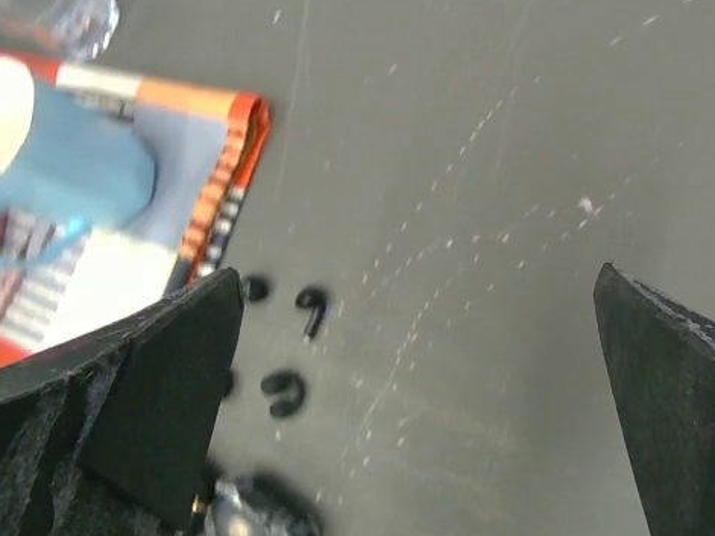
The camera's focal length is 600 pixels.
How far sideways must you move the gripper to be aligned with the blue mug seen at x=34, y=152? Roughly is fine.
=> 9 in to the left
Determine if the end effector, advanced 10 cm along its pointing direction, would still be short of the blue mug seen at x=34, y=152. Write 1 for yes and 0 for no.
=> 1
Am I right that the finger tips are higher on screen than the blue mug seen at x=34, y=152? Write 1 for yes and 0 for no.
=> 0
